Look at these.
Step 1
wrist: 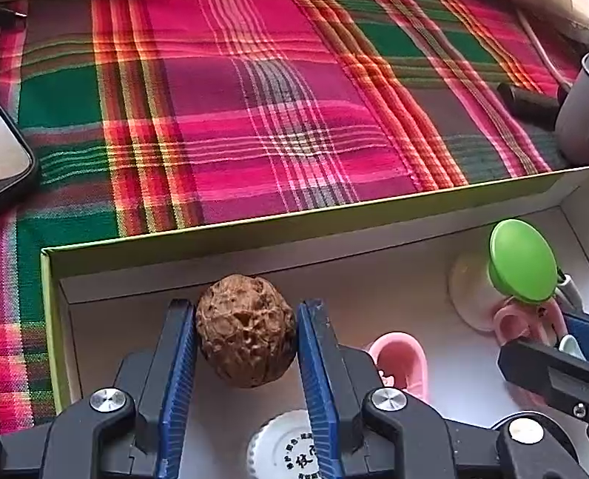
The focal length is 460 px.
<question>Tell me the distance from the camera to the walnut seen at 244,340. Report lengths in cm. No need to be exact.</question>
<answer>11</answer>
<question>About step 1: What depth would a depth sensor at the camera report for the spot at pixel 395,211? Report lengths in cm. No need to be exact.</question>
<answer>15</answer>
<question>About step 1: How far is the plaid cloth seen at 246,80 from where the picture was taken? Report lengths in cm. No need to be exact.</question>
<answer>20</answer>
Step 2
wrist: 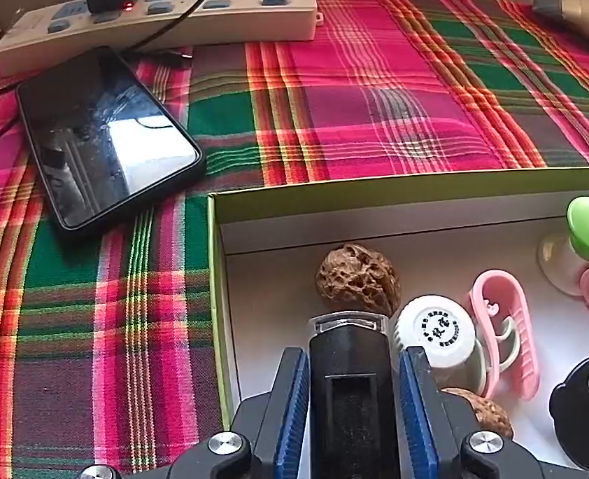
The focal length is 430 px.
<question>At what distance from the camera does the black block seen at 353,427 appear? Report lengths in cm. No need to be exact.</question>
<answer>11</answer>
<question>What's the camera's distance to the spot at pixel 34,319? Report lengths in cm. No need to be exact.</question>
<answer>15</answer>
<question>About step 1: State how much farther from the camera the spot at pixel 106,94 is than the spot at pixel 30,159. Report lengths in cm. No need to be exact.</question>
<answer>3</answer>
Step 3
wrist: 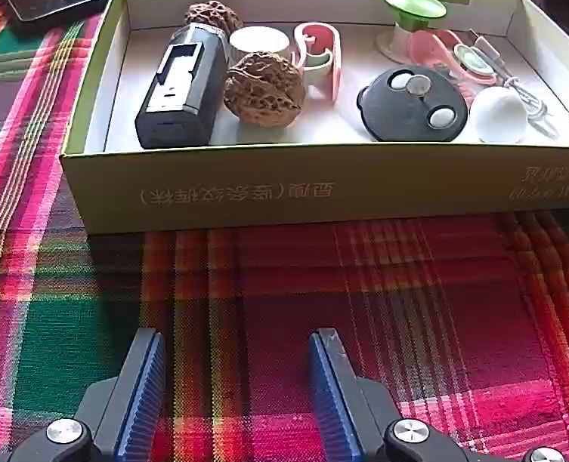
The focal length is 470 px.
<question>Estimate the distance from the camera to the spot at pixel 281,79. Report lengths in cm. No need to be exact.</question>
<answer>17</answer>
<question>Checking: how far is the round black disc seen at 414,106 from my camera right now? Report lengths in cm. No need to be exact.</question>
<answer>18</answer>
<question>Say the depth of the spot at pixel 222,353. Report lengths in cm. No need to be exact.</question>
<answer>13</answer>
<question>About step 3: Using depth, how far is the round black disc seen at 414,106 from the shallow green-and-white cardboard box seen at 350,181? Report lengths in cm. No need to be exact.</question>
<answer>6</answer>
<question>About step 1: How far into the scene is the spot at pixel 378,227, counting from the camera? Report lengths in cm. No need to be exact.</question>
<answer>15</answer>
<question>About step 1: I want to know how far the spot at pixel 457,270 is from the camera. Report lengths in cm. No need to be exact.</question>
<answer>18</answer>
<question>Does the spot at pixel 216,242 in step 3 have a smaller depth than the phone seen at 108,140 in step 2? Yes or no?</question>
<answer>Yes.</answer>
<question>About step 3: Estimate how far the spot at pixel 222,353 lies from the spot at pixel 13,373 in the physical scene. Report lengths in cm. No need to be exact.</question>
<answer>6</answer>
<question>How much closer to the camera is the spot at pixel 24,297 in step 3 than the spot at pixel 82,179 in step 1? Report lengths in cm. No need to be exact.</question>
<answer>2</answer>
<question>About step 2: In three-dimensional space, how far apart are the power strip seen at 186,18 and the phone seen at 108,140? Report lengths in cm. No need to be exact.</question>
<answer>12</answer>
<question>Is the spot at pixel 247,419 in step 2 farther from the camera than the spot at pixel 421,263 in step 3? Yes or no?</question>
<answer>No.</answer>
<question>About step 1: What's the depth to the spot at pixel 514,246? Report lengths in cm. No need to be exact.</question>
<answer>15</answer>
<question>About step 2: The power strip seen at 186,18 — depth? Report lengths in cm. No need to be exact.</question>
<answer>26</answer>
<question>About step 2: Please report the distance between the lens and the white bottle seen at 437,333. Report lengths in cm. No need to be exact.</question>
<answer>13</answer>
